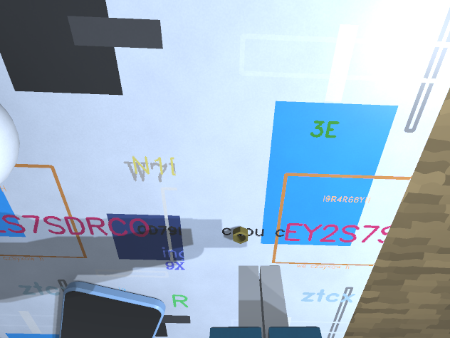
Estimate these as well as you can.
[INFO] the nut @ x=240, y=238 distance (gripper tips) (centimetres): 4.1
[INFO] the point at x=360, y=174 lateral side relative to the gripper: right
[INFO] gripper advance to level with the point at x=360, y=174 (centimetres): 4.0
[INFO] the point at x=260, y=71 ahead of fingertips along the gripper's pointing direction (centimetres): 4.1
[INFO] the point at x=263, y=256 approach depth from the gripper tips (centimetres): 4.0
